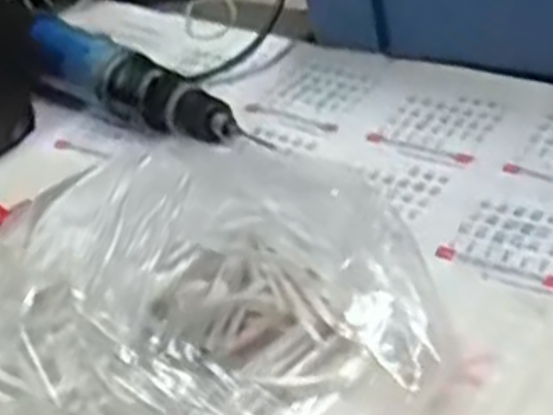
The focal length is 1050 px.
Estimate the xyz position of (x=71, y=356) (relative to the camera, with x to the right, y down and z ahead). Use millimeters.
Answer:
(-78, 58, 415)

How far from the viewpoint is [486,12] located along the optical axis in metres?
0.564

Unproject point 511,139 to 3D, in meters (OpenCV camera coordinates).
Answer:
(0.124, -0.036, 0.547)

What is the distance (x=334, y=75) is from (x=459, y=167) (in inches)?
4.93

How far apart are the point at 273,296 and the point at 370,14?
0.761ft

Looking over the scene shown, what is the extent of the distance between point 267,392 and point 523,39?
26.2 centimetres

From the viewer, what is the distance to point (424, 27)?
0.599 m

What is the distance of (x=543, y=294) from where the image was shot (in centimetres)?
44.3

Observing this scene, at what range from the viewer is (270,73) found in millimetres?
645

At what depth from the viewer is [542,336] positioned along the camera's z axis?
1.373 ft

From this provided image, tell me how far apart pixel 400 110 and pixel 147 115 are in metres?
0.141

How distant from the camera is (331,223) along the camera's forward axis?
44.0 centimetres

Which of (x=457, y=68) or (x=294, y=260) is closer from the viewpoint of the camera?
(x=294, y=260)

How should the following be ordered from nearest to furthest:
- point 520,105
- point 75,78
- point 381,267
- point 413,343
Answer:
point 413,343 < point 381,267 < point 520,105 < point 75,78

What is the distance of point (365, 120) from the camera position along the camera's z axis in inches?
23.18

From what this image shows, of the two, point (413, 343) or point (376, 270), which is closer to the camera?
point (413, 343)

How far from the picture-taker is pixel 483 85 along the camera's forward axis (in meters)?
0.590

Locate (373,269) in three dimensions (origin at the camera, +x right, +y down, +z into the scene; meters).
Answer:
(0.040, 0.026, 0.437)

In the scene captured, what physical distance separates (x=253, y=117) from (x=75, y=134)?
0.340 ft

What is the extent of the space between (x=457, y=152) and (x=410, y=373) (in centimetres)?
18.8

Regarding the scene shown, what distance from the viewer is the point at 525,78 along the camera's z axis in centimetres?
58.6

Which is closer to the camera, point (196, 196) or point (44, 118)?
point (196, 196)

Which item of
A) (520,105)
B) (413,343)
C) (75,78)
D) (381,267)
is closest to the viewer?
(413,343)
